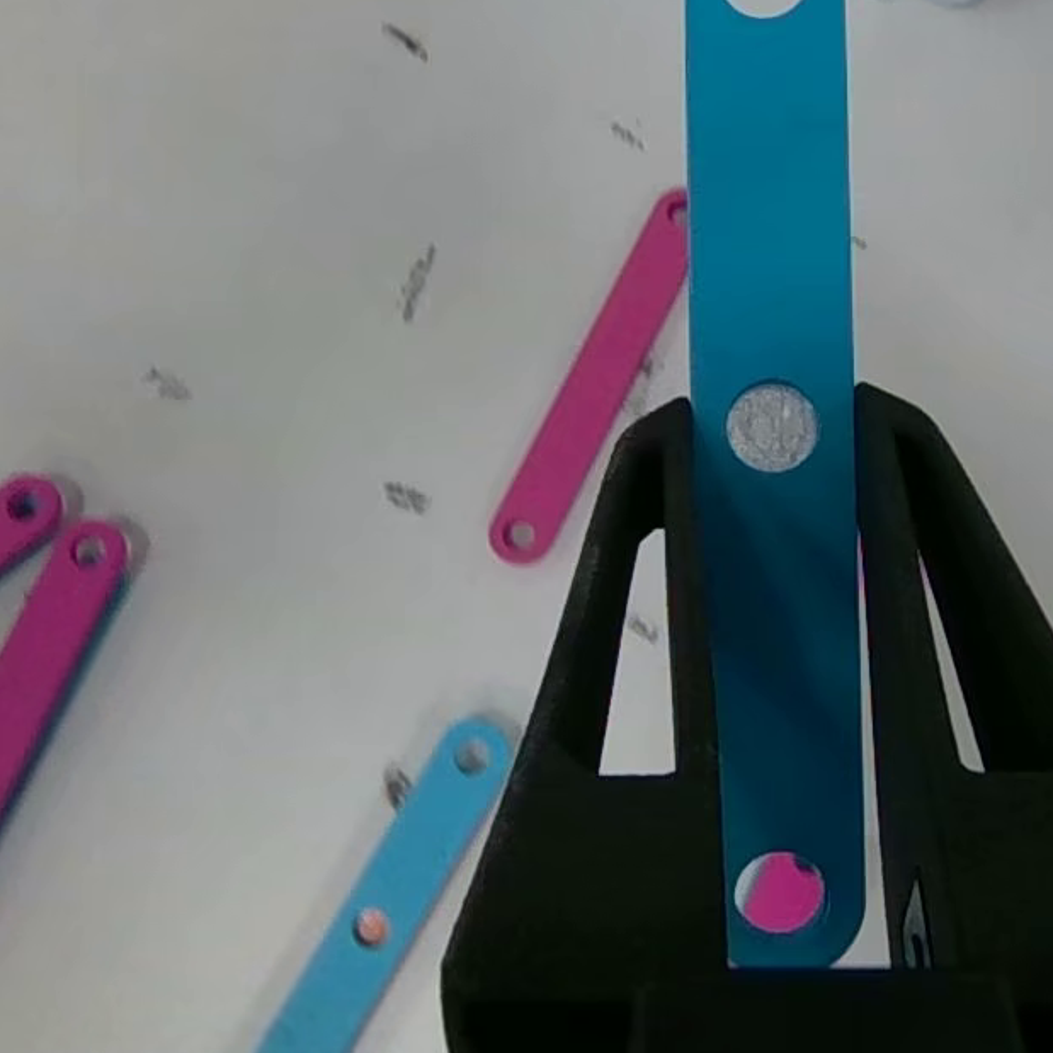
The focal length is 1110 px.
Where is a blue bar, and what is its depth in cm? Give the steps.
Position in the image: (771, 417)
Edge pixels: (694, 436), (852, 433)
Apparent size = √((852 - 694)² + (436 - 433)²) = 158 px
True size ≈ 1.8 cm
Depth = focal length · true size / apparent size = 1110 · 1.8 / 158 = 12.6 cm
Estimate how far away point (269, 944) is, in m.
0.29
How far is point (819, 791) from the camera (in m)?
0.13
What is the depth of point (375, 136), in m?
0.36
